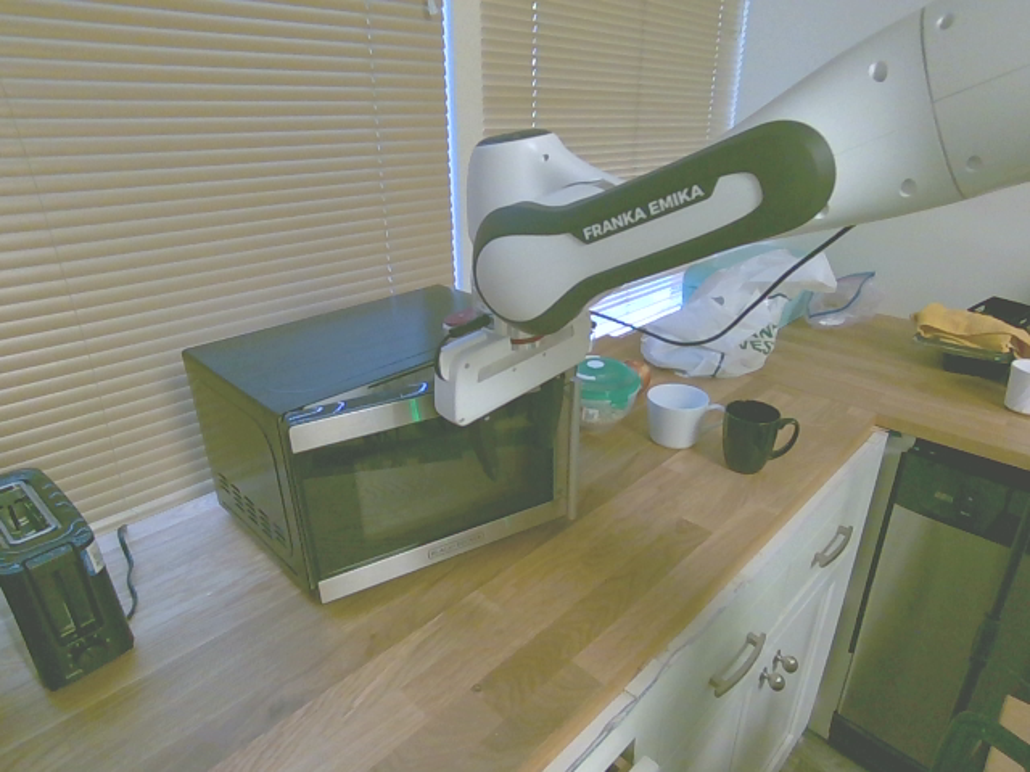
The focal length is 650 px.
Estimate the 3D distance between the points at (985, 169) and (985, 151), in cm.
1.3
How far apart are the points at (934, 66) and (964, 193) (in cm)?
7.7
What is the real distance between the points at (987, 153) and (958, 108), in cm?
2.9
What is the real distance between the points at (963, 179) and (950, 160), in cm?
1.7
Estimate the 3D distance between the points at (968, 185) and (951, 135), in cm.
3.7
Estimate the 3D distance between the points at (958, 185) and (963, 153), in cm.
2.4
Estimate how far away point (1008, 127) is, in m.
0.32
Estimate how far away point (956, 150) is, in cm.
34.0
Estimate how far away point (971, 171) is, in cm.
34.7
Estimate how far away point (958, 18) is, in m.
0.33
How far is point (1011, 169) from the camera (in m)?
0.34
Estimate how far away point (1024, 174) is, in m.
0.35
